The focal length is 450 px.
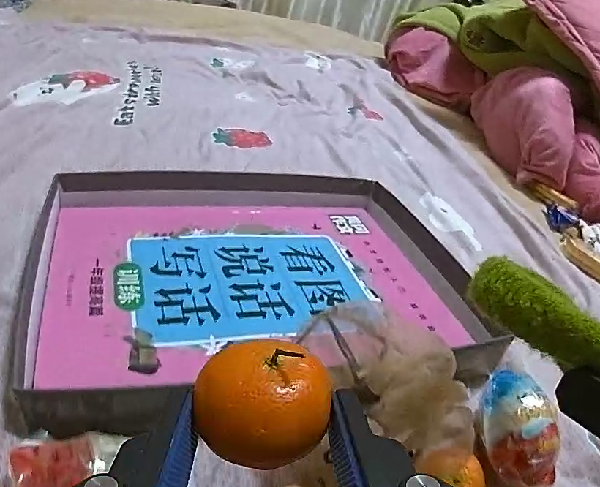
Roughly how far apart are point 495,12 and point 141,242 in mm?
940

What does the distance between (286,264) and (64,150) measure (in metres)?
0.265

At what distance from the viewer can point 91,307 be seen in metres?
0.256

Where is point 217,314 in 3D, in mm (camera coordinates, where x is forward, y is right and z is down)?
(277, -51, 44)

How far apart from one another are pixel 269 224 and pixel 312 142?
8.90 inches

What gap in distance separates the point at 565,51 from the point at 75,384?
3.057 ft

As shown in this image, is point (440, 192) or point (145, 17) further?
point (145, 17)

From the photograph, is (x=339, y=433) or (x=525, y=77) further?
(x=525, y=77)

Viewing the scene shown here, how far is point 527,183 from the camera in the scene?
685 mm

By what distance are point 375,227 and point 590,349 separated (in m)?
0.301

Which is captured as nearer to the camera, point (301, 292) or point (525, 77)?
point (301, 292)

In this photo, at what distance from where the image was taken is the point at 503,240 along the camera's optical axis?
0.487m

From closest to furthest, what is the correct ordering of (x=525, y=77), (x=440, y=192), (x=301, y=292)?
(x=301, y=292), (x=440, y=192), (x=525, y=77)

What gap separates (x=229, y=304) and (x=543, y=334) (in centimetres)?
20.2

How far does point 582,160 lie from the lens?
0.641 meters

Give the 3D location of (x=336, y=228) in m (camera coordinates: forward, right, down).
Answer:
(0.405, 0.033, -0.014)

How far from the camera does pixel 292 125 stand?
0.610m

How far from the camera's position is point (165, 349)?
24.5 centimetres

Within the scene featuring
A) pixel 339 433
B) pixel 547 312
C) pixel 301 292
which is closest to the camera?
pixel 339 433

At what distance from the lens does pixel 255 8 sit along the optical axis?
2.575 m

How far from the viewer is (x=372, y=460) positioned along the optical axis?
8.6 cm

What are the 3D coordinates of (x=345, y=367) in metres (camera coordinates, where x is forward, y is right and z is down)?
(0.194, 0.020, 0.055)

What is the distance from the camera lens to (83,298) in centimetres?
26.1
